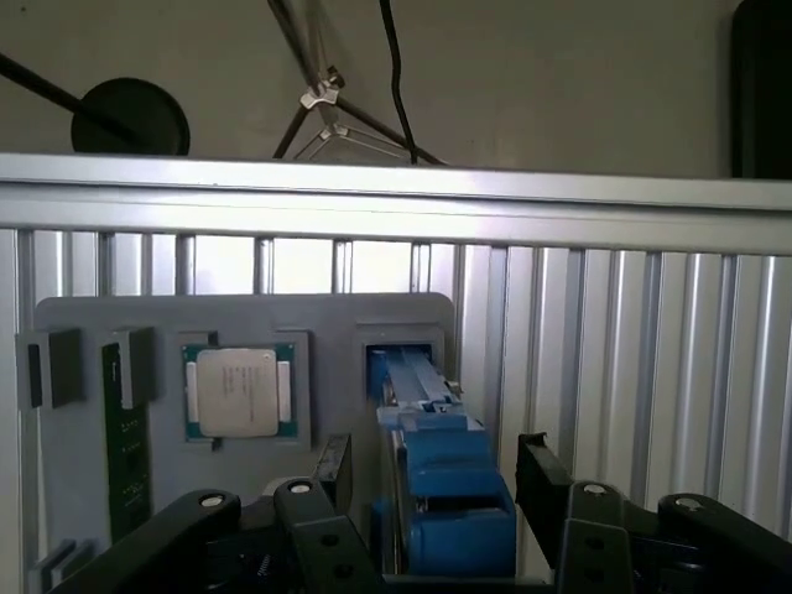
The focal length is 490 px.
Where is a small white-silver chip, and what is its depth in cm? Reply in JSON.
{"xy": [235, 378], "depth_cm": 22.9}
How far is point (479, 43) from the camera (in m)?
1.053
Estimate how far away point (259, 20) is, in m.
1.052
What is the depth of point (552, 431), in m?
0.256
